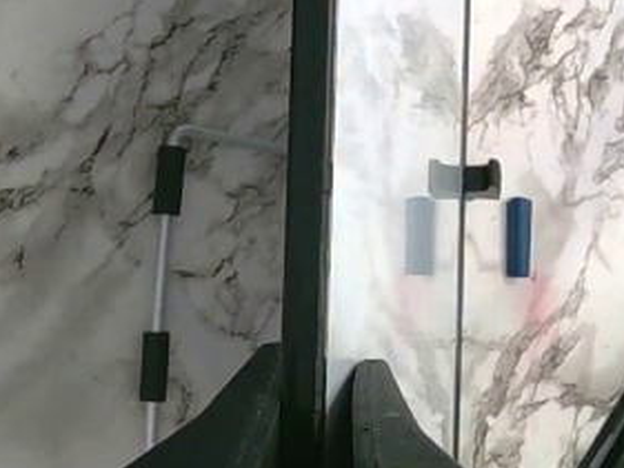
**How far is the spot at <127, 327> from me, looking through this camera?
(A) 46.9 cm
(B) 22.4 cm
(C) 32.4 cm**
(C)

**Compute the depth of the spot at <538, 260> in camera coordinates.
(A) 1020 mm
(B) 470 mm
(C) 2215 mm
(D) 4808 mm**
(B)

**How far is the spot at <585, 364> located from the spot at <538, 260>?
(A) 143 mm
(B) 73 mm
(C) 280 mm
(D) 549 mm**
(B)

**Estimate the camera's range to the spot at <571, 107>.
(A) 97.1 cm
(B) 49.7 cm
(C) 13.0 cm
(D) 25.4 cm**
(B)

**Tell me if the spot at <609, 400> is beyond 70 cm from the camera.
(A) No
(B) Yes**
(A)

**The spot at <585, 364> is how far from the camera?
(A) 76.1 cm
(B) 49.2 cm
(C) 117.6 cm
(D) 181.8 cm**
(B)

